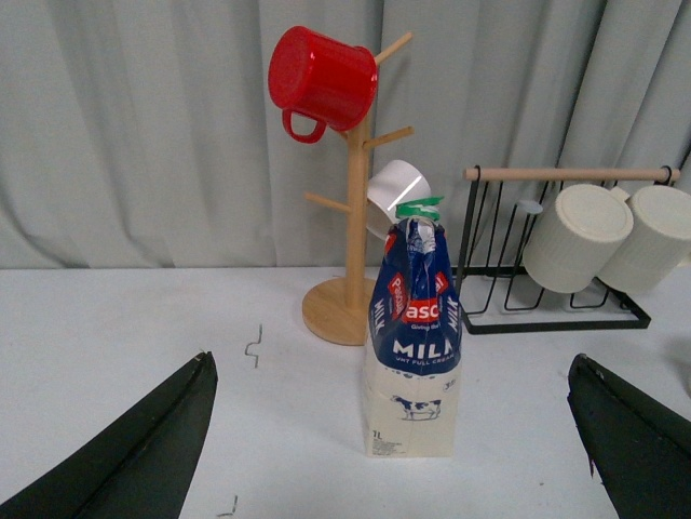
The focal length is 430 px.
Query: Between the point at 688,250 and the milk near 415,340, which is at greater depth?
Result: The point at 688,250 is further.
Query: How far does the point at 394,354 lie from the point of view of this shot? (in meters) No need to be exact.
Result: It's about 0.29 meters away.
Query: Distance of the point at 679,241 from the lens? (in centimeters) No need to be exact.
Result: It's roughly 41 centimeters from the lens.
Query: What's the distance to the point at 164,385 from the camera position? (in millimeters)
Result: 84 millimeters or so.
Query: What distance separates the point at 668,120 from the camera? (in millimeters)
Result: Roughly 506 millimeters from the viewpoint.
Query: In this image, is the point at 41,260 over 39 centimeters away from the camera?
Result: yes
